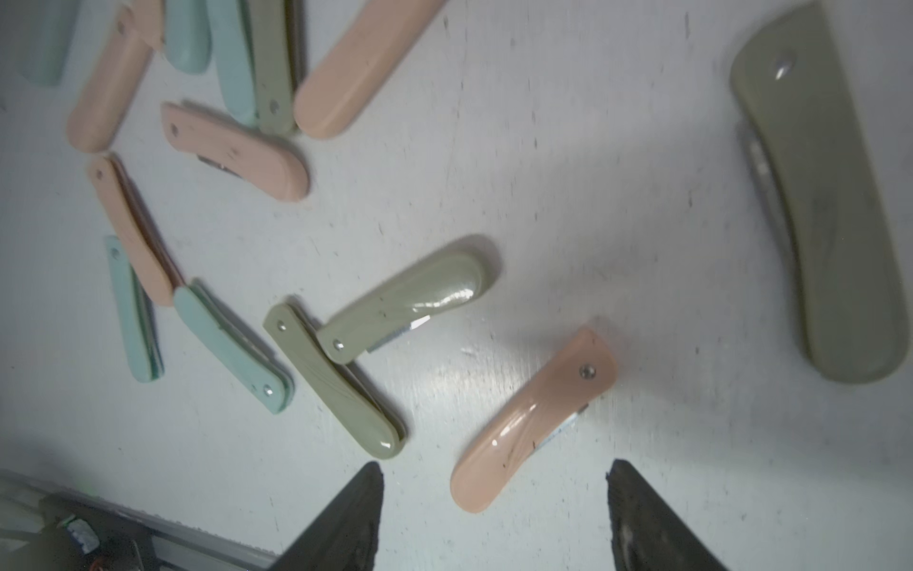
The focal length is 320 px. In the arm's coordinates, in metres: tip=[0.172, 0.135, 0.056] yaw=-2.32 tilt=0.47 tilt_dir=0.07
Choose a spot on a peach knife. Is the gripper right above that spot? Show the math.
Peach knife: pixel (534, 420)
Where the gripper would land: (512, 414)
Error right in the image ≈ 0.009 m
Error up in the image ≈ 0.000 m
Image right, in the arm's axes = (cos(yaw), sin(yaw)) = (cos(-2.32), sin(-2.32)) = (-0.681, -0.732)
Image up, in the arm's axes = (-sin(yaw), cos(yaw)) = (0.732, -0.681)
Move = error right × image right + error up × image up = 0.009 × (-0.681, -0.732) + 0.000 × (0.732, -0.681) = (-0.006, -0.007) m
Target = tip + move = (0.172, 0.135) + (-0.006, -0.007) = (0.166, 0.128) m
Distance to move = √((-0.006)² + (-0.007)²) = 0.009 m
Lined up (within 0.02 m)? 0.009 < 0.02, so yes
